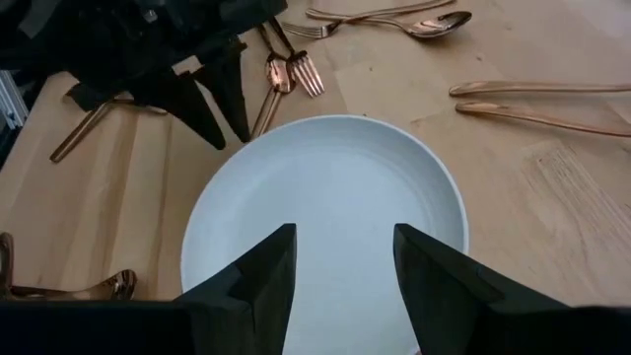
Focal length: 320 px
The horizontal offset in the image from the tool tip to the spoon seen at 435,28 is 0.111 m to the right.
The approach depth from the fingertips to the spoon seen at 435,28 is about 0.263 m.
The fingertips will meet the fork seen at 316,33 after a gripper-frame move of 0.010 m to the left, 0.086 m up and 0.328 m forward.
In the gripper's frame, the spoon seen at 435,28 sits relative to its pointing line, up or down, at 0.086 m up.
Along the tool axis, the round white plate seen at 338,176 sits beyond the tool tip by 0.148 m.
